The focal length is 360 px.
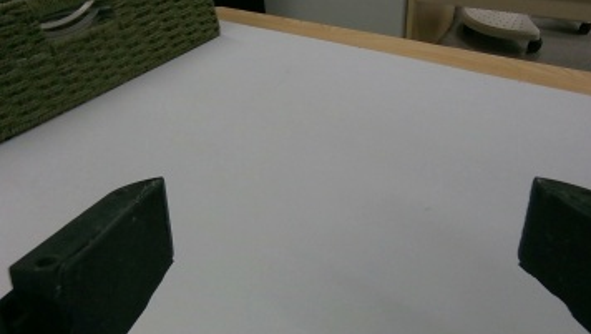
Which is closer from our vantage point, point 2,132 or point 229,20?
point 2,132

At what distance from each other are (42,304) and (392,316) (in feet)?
0.62

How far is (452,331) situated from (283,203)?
5.79 inches

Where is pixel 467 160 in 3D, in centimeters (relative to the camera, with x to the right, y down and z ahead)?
(14.5, -0.6, 29.8)

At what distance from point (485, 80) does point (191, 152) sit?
0.32 meters

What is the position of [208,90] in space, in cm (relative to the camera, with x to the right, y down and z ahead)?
(-10.4, -9.2, 43.9)

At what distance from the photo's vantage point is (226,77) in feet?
1.51

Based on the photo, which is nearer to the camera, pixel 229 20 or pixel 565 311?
pixel 565 311

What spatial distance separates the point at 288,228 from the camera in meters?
0.27

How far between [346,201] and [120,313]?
0.723 ft

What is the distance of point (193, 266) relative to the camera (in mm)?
253

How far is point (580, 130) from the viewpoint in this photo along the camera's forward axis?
308 millimetres

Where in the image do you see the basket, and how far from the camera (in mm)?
(85, 58), 430 mm

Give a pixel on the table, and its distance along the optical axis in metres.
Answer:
(334, 173), 0.306 metres

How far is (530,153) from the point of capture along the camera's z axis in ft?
0.97

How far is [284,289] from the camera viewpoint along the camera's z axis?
0.23m

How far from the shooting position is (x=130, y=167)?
0.35 metres

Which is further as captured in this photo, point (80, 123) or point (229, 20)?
point (229, 20)

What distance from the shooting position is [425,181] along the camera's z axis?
0.939ft
